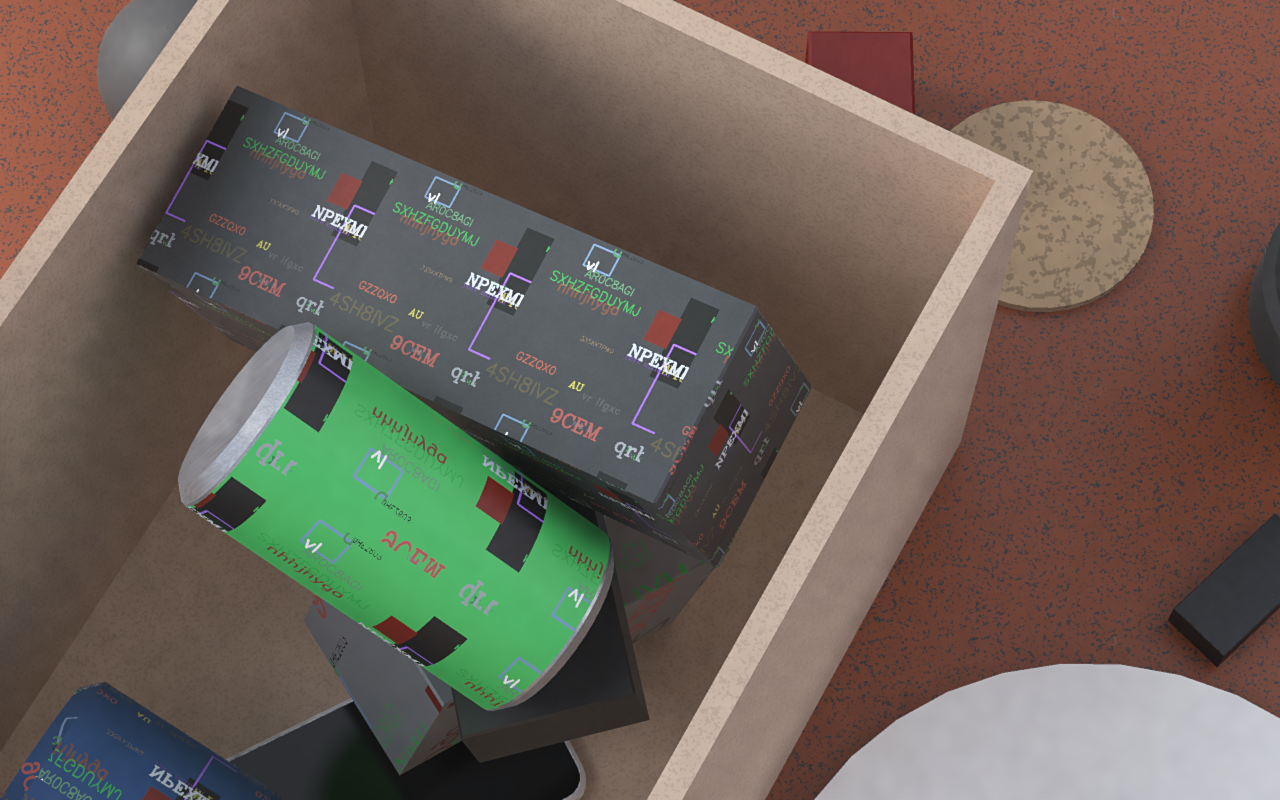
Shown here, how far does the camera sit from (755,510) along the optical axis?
1.076 metres

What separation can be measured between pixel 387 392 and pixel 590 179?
8.28 inches

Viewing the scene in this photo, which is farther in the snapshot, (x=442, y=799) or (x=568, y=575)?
(x=442, y=799)

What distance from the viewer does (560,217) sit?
3.543ft

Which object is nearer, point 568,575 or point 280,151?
point 568,575

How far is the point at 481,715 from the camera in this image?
0.908 meters

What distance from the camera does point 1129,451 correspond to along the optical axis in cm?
108.9

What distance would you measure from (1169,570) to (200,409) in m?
0.366

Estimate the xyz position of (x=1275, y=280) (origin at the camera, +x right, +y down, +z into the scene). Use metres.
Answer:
(0.239, -0.045, 1.079)

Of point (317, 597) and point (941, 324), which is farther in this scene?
point (317, 597)

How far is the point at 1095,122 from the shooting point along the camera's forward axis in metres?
1.141

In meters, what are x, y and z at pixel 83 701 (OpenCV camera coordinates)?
(-0.184, 0.100, 0.948)

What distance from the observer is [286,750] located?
103.1 cm

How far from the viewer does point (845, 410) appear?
1092 mm

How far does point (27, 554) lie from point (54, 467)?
0.115ft

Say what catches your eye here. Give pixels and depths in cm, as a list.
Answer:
- block (1234, 596): 105.1 cm
- can (398, 518): 83.8 cm

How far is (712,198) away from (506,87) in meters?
0.083

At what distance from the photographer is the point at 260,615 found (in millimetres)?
1060
